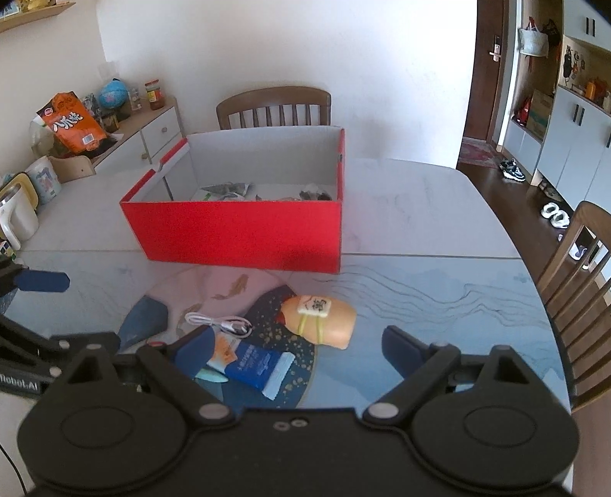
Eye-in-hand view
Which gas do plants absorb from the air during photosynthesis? Plants absorb carbon dioxide from the air during photosynthesis.
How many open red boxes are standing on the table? There is one open red box on the table.
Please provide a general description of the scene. The scene shows a domestic dining area with a pale, marble-patterned table, on which an open container and several small items have been placed. Wooden chairs stand around the table, and parts of a dark robotic gripper are visible in the foreground. Cabinets, a door and some footwear can be seen in the background.
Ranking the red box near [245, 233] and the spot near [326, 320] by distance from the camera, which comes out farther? It's the red box.
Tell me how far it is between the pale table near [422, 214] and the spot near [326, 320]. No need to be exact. Close to 11 inches.
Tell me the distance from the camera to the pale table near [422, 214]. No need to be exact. Depth: 17 inches.
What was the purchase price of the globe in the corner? The photo cannot show that.
